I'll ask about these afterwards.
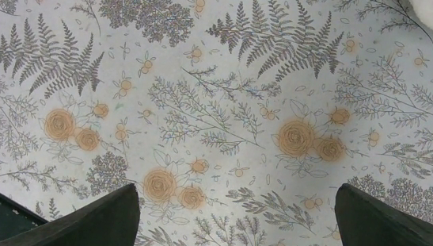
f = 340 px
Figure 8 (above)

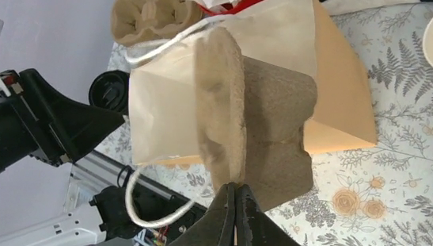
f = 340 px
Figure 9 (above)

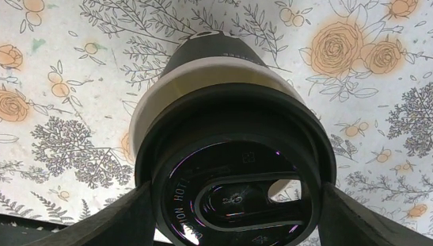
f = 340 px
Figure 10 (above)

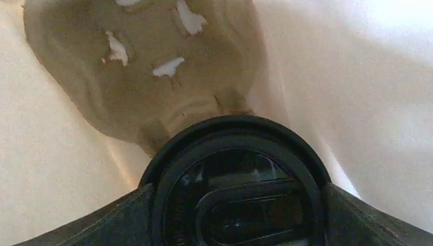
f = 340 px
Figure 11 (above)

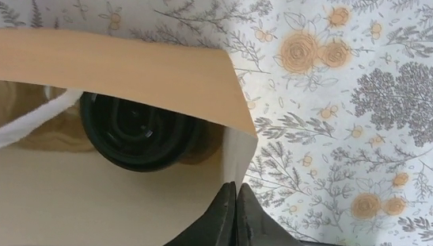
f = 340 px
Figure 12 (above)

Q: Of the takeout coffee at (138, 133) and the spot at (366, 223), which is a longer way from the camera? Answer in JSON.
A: {"result": "spot at (366, 223)"}
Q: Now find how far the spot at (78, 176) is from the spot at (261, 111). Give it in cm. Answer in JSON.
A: {"result_cm": 21}
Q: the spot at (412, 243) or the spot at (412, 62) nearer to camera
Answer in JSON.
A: {"result": "spot at (412, 62)"}
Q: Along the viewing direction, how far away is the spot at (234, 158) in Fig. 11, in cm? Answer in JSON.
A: {"result_cm": 14}
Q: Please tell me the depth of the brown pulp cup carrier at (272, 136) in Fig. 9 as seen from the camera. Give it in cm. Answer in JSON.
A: {"result_cm": 16}
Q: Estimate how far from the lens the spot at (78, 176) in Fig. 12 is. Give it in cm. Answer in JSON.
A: {"result_cm": 31}
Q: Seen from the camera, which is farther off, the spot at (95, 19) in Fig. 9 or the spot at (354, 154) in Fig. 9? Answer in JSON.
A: {"result": "spot at (95, 19) in Fig. 9"}
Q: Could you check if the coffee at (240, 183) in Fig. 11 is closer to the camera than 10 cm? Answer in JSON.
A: {"result": false}
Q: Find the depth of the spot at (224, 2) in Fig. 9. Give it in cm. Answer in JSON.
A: {"result_cm": 44}
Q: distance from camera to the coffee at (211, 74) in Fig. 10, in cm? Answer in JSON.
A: {"result_cm": 14}
